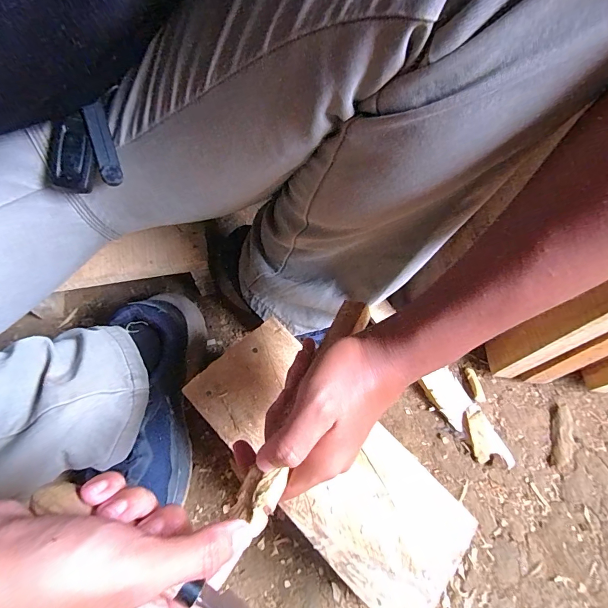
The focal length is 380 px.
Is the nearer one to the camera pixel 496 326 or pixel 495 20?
pixel 495 20

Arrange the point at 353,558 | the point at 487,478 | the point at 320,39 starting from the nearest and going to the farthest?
the point at 320,39, the point at 353,558, the point at 487,478

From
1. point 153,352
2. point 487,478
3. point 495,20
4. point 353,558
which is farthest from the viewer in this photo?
point 487,478

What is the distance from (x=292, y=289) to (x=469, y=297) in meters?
0.22

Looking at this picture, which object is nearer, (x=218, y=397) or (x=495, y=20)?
(x=495, y=20)

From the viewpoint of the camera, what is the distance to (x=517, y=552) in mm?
427

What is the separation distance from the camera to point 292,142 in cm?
21.6

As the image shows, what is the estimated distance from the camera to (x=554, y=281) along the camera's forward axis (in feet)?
0.59

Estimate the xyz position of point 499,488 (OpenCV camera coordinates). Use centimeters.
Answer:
(23.9, 22.5, 46.0)

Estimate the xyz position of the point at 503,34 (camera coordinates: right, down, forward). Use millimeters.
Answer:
(76, -102, 143)

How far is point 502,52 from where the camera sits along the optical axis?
149 millimetres

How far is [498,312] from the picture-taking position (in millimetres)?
198

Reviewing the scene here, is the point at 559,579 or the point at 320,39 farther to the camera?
the point at 559,579

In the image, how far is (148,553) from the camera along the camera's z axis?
17.2 centimetres

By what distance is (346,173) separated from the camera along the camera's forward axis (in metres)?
0.23

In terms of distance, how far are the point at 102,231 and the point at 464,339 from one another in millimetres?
330

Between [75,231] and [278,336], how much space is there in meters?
0.21

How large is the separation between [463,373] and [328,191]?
0.39m

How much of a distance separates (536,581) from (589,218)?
441 millimetres

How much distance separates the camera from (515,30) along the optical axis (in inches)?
5.57

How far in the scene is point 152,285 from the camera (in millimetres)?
551

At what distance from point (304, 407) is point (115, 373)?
0.22 m

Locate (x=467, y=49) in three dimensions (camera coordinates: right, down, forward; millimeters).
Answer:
(64, -100, 148)
